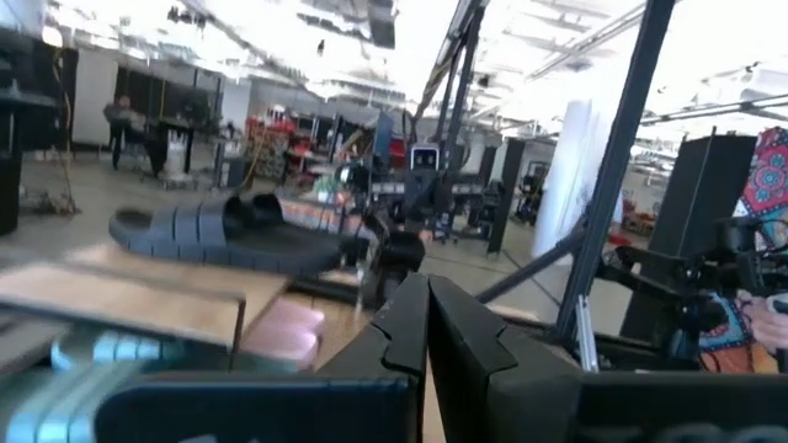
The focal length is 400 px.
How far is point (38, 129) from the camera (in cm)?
319.8
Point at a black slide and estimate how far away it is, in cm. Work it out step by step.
Pixel: (239, 246)
Endpoints: (114, 215), (341, 242)
Span in pixels = sqrt((341 - 114)^2 + (242 - 215)^2) = 229 px
Physical span: about 25.2 cm
Depth = focal length * physical span / span in pixels = 400 * 25.2 / 229 = 44.0 cm
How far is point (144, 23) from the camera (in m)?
4.530
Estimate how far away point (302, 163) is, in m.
4.915
